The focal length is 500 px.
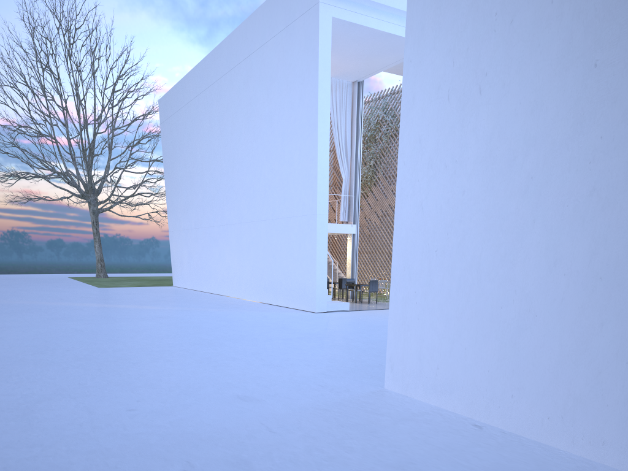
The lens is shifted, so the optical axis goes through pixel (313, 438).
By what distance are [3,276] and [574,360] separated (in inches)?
852

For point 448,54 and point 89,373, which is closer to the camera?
point 448,54

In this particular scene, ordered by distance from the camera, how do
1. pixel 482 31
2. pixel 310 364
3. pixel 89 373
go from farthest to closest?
pixel 310 364
pixel 89 373
pixel 482 31

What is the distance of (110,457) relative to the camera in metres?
2.16

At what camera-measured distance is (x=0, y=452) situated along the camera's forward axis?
2.21 metres

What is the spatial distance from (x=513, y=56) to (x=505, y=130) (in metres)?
0.28

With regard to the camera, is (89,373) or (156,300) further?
(156,300)

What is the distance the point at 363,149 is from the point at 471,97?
1037cm

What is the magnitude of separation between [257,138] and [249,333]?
4660mm

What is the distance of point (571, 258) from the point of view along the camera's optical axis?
212cm

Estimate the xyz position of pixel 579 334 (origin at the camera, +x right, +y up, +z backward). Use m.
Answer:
(1.13, 0.44, -2.15)

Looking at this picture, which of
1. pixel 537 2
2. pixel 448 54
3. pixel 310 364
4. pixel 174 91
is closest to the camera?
pixel 537 2

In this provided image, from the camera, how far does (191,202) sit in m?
11.6

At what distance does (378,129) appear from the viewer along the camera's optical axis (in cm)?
1107

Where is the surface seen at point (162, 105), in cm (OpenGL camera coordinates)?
(-366, 803, -1216)

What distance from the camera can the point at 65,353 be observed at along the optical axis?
4.40 metres

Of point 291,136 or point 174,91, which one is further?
point 174,91

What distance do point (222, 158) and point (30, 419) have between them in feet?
28.9

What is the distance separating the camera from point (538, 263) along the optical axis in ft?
7.40

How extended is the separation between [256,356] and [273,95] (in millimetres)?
5654

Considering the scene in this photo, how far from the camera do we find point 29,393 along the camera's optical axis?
314 centimetres

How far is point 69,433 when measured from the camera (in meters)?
2.45

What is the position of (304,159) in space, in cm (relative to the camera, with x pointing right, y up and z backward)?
(-14, 402, -728)
